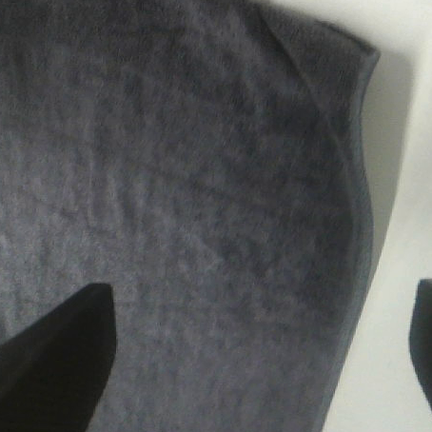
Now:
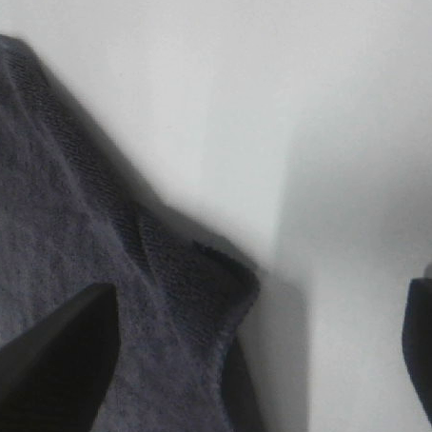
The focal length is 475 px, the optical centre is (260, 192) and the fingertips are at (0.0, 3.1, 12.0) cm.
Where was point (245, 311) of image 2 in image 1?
[374, 65]
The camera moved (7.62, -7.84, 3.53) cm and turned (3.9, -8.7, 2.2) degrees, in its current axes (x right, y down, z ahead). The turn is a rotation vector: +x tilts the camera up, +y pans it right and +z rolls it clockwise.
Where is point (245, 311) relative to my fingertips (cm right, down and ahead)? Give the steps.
In image 1: (374, 65)
Lens distortion: small
Corrected for the turn = (374, 65) rotated by (-3.9, 8.7, -2.2) degrees = (447, 88)
Shift in y = 88 - 311 = -223 px
Pixels from centre = 88 - 192 = -104 px
Depth = (focal length × move down - pixels from centre × move ahead) / shift = (475 × (-7.84) - (-104) × 3.53) / (-223) = (-3724 - (-367.12)) / (-223) = -3356.88 / (-223) = 15.1 cm
Right of the camera = (x - centre x) × depth / focal length = (245 - 260) × 15.1 / 475 = -0.5 cm
Down from the camera = (y - centre y) × depth / focal length = (311 - 192) × 15.1 / 475 = 3.8 cm
From the fingertips = (right, down, depth) - fingertips = (-0.5, 3.8, 15.1) - (0.0, 3.1, 12.0) = (-0.5, 0.7, 3.1) cm
Would closing now pinch that exact spot? no
